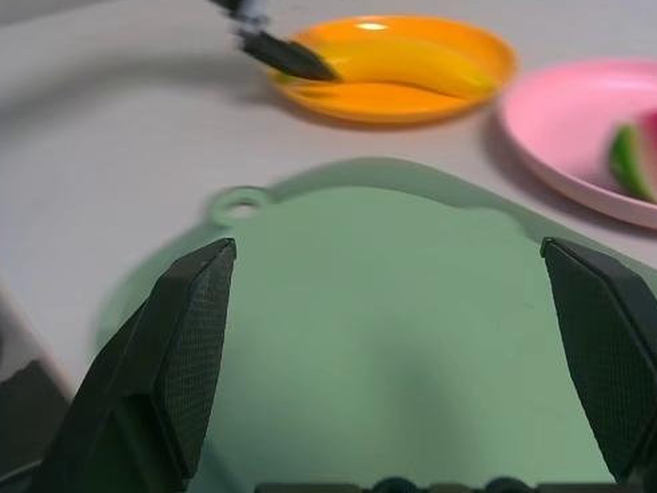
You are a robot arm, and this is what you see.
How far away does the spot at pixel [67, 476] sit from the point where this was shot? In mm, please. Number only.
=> 68
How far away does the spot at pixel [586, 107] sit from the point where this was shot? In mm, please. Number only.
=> 355
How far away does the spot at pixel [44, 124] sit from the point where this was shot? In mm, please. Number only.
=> 384
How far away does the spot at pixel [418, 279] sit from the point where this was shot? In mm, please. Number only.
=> 247
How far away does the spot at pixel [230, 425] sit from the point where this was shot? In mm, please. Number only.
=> 194
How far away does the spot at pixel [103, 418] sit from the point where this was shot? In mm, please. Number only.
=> 75
